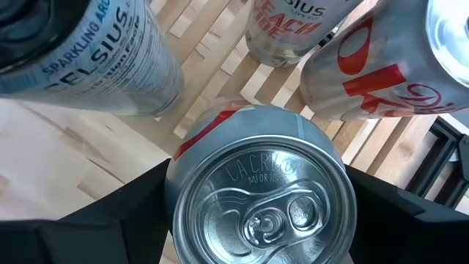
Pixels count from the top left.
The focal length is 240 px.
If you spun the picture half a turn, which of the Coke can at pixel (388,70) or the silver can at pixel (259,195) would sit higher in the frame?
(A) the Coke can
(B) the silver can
(B)

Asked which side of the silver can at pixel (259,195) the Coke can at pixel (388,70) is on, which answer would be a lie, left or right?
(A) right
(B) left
(B)

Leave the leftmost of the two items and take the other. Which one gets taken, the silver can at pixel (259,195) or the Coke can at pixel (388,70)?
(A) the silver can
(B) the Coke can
(B)

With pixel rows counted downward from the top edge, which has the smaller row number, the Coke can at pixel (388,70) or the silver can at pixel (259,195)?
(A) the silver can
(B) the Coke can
(B)

